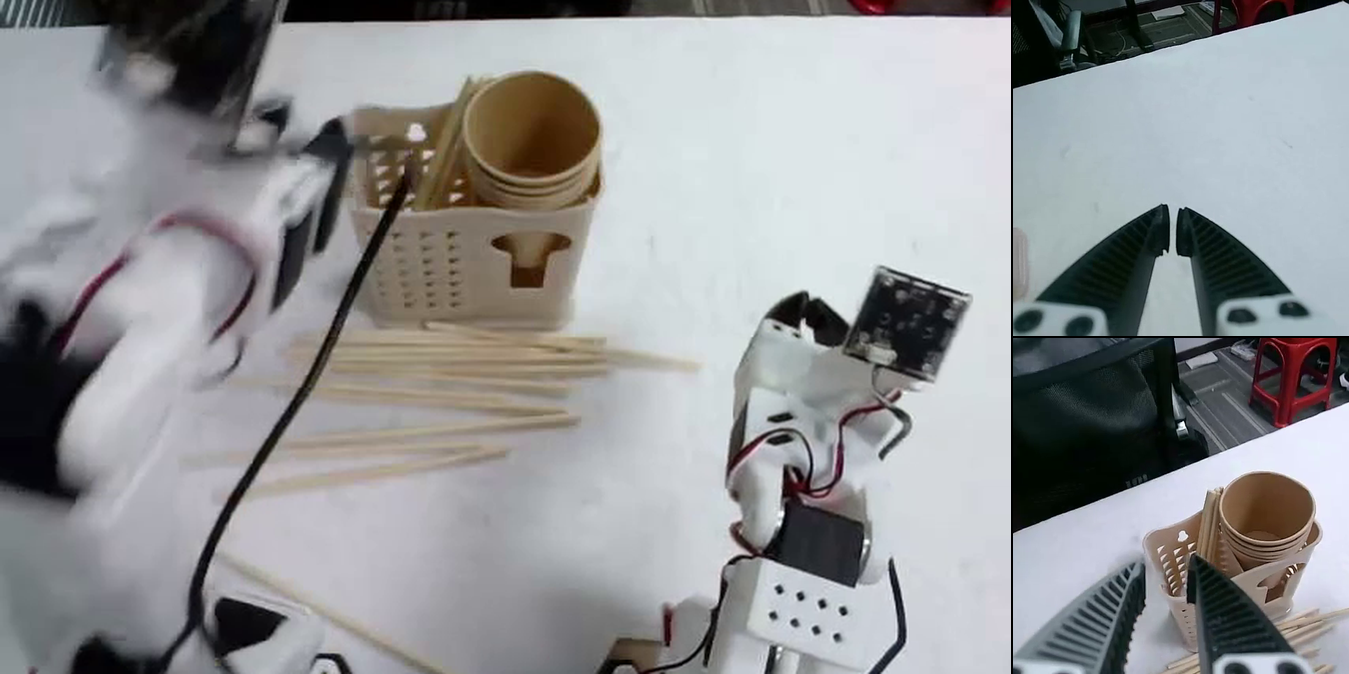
From where the picture was taken, the black chair @ x=1078, y=430 is about twenty-six inches away.
The z-distance from the camera to point x=1203, y=432 is seventy-five inches.
The picture puts point x=1101, y=656 at a depth of three inches.
The actual distance between the red stool @ x=1293, y=373 and point x=1200, y=415 is close to twenty-three inches.
The picture puts the red stool @ x=1293, y=373 at a depth of sixty-four inches.
The camera's distance to the basket @ x=1170, y=548 comes out to thirteen inches.
In this image, the depth of point x=1222, y=529 is roughly eleven inches.
Relative to the camera, point x=1198, y=350 sits at a depth of ninety-eight inches.
